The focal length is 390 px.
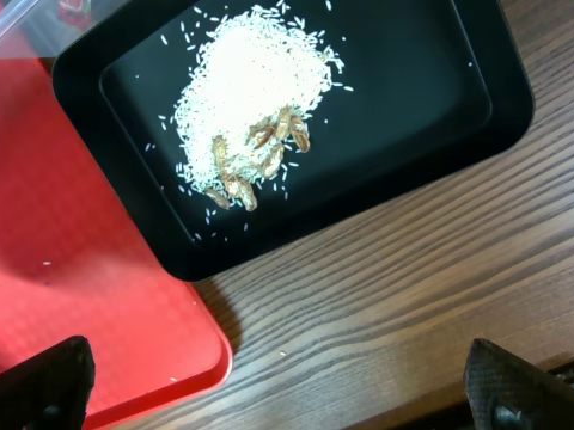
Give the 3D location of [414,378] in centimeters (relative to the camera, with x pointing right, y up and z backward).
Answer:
(11.2, -14.4, -34.3)

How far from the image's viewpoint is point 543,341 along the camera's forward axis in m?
0.31

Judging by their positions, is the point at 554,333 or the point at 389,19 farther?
the point at 554,333

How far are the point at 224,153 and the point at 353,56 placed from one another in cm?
11.4

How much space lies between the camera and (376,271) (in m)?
0.32

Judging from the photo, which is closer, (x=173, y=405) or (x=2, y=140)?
(x=2, y=140)

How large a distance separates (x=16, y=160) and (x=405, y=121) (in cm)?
32.8

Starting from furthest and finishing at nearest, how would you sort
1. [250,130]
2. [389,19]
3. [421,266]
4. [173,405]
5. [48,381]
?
[173,405] > [421,266] > [250,130] > [389,19] > [48,381]

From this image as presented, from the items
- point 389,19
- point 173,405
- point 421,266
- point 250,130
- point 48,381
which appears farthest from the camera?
point 173,405

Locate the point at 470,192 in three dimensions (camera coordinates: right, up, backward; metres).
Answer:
(0.133, 0.016, -0.283)

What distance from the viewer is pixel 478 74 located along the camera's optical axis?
10.03 inches

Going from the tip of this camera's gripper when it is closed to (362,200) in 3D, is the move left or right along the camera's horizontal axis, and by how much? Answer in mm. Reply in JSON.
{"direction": "right", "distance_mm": 57}

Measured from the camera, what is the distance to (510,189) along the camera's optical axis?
277 millimetres

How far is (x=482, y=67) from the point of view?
0.25 meters

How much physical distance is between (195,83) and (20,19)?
0.12 m

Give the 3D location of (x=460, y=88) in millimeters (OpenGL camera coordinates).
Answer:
(116, 84, -259)

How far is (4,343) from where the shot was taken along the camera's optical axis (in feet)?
1.35

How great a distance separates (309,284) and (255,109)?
0.15m

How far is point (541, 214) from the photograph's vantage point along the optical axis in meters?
0.28

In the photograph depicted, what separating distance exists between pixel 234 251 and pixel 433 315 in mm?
171

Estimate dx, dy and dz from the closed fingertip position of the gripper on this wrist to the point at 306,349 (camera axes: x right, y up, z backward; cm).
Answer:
(2.0, -8.7, -25.6)

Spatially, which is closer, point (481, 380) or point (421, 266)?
point (481, 380)

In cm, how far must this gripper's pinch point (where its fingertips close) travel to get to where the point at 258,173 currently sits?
21.5

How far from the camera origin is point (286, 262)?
1.069 feet

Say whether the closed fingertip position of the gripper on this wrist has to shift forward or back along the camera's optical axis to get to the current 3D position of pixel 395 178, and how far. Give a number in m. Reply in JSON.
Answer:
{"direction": "forward", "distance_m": 0.185}

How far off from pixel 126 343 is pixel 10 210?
167 millimetres

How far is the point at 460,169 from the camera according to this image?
0.790 feet
